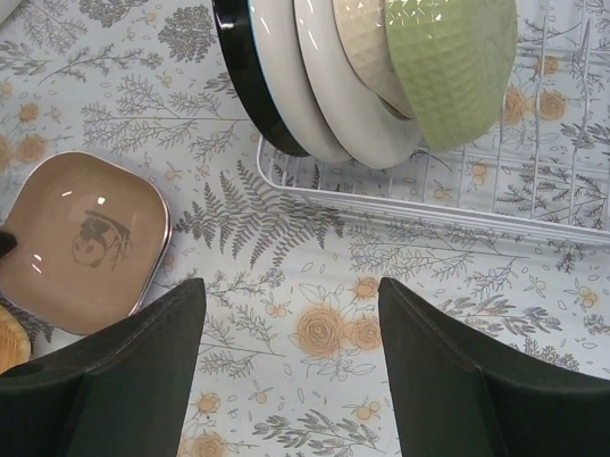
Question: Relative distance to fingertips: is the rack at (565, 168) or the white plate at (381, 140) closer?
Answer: the white plate

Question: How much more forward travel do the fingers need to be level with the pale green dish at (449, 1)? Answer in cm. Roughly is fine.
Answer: 16 centimetres

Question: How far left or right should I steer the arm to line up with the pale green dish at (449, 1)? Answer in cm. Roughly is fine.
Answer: right by 8 centimetres

